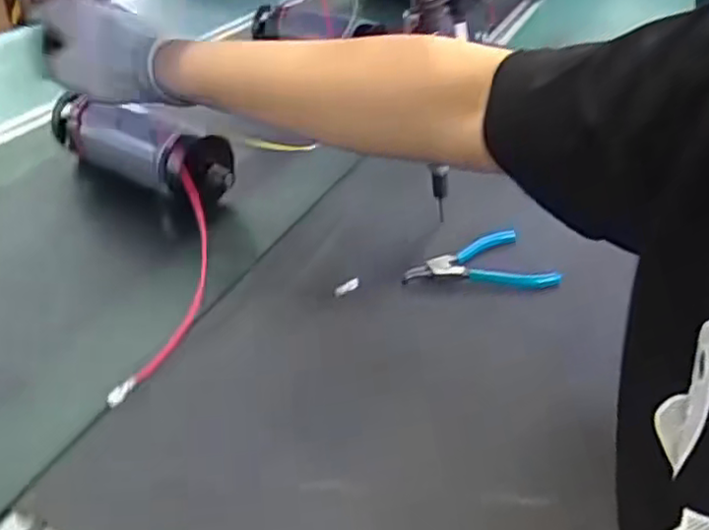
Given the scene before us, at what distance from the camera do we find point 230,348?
1.668 feet

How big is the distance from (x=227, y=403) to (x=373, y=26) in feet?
2.066

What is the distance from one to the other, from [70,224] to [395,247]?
328 mm

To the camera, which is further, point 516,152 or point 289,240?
point 289,240

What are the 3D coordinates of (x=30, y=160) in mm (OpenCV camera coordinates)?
(-362, -116, 749)

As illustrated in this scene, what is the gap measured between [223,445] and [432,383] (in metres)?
0.157

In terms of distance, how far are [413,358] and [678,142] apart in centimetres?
27.4

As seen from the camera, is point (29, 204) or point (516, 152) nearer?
point (516, 152)

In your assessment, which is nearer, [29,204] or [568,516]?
[568,516]

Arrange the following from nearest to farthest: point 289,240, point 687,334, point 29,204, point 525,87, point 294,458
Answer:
1. point 687,334
2. point 525,87
3. point 294,458
4. point 289,240
5. point 29,204

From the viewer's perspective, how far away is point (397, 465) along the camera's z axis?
1.422ft

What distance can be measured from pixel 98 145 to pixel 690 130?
0.633 metres

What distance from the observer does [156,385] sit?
474 mm

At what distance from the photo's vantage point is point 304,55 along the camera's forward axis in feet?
1.524

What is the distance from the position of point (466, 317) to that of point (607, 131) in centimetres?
26.4

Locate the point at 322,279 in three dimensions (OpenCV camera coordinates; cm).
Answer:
(-2.8, 1.3, 58.7)

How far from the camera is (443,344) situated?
53.7 centimetres

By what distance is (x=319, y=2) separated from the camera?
40.52 inches

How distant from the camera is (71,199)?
0.715 metres

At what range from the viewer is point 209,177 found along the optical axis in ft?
2.163

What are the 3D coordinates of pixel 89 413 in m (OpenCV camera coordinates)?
(-0.185, 0.104, 0.467)

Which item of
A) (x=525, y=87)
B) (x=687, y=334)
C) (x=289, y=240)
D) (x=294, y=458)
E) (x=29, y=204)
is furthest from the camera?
(x=29, y=204)

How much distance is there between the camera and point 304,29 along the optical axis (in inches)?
40.10
